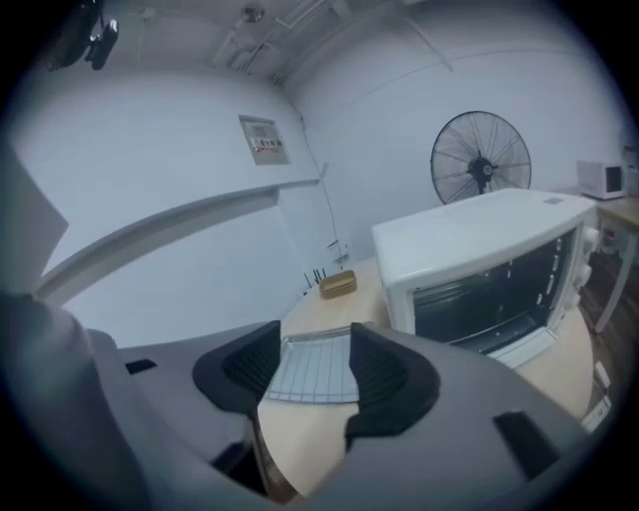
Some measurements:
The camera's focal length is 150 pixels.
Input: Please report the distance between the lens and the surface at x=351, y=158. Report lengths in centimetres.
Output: 150.2 centimetres
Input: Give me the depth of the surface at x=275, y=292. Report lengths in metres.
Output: 1.298 metres
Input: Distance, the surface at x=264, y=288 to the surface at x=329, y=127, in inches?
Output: 74.6 inches
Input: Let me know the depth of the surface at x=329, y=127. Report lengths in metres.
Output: 1.464 metres
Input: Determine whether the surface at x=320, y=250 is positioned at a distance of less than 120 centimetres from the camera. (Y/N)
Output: N
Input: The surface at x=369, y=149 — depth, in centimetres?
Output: 136.2 centimetres
